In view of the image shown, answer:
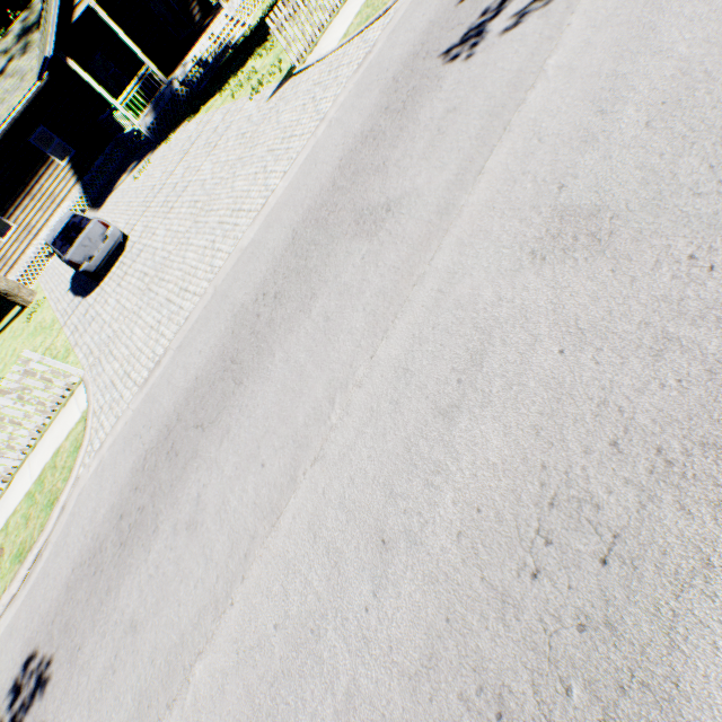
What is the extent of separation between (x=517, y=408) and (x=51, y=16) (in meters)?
21.8

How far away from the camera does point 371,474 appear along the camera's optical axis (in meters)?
3.46

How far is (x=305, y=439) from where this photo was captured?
4105 mm

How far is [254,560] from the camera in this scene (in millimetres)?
3766

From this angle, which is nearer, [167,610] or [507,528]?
[507,528]

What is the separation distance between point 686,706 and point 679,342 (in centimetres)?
213

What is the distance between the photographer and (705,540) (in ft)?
6.87

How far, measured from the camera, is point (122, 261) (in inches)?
471

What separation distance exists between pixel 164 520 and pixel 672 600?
528cm

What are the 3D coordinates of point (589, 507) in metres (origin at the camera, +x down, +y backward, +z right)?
(0.99, -2.45, 1.55)

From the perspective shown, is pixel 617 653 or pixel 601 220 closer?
pixel 617 653

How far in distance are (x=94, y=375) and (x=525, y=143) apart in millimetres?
9847

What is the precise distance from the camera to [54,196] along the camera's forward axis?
1941 centimetres

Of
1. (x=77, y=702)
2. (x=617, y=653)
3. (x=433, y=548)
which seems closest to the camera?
(x=617, y=653)

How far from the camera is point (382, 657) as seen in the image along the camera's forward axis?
108 inches

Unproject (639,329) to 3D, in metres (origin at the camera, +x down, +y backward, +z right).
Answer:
(-0.24, -2.75, 2.12)

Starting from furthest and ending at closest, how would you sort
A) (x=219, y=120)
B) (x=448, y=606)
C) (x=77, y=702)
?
(x=219, y=120) → (x=77, y=702) → (x=448, y=606)

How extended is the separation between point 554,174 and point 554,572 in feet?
12.3

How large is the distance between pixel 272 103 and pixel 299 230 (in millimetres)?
6797

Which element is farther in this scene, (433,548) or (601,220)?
(601,220)

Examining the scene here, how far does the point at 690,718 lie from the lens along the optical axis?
1856mm

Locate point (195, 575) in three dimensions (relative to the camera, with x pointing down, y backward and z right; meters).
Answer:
(2.44, -4.11, -1.88)

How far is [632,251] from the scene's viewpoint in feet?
9.94
